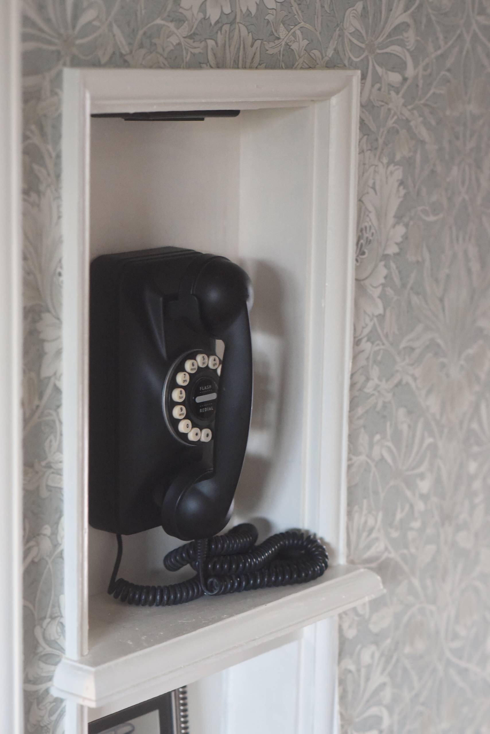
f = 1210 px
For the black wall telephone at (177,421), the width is 5 inches.
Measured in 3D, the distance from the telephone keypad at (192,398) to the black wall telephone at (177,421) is 1 inch.
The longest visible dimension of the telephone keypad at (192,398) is 3 inches.
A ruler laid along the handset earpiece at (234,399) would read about 9 inches.
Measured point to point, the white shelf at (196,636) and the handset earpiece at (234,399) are 7 inches apart.
